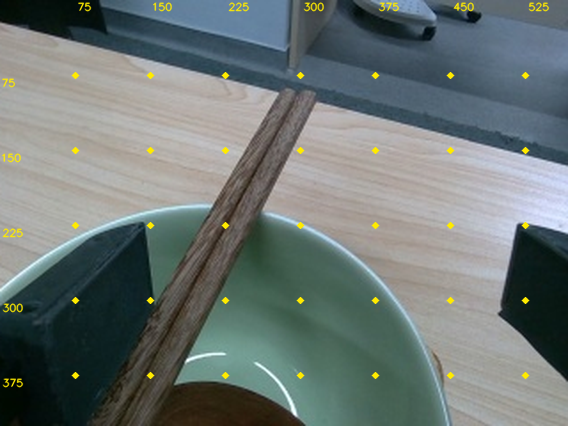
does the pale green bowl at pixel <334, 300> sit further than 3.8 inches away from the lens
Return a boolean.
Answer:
true
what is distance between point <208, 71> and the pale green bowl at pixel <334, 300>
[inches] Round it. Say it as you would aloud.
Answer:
fifty-five inches
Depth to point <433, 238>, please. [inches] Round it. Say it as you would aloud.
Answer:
eight inches
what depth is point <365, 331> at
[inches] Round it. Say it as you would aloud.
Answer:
five inches
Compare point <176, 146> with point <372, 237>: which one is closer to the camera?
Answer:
point <372, 237>
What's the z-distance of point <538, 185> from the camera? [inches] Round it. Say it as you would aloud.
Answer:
ten inches
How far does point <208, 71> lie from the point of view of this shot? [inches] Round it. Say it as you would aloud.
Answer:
fifty-five inches
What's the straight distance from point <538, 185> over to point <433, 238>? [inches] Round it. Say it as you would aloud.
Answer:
four inches
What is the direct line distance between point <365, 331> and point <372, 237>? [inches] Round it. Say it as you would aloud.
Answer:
four inches
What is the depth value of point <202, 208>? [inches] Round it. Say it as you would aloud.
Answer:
five inches
